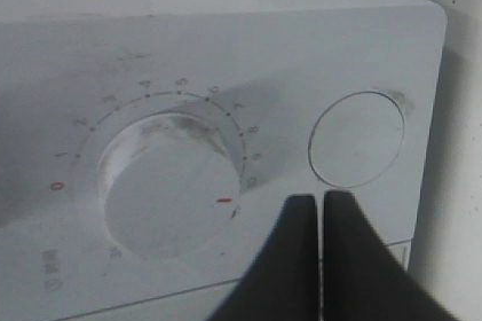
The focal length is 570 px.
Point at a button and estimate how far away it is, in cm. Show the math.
Pixel: (356, 139)
Opposite edges: (312, 171), (400, 108)
Span in pixels = sqrt((400 - 312)^2 + (171 - 108)^2) = 108 px
Real span ≈ 3.5 cm
Depth = focal length * real span / span in pixels = 570 * 3.5 / 108 = 18.5 cm
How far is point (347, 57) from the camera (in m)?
0.174
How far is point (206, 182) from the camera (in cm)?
15.3
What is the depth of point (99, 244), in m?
0.167
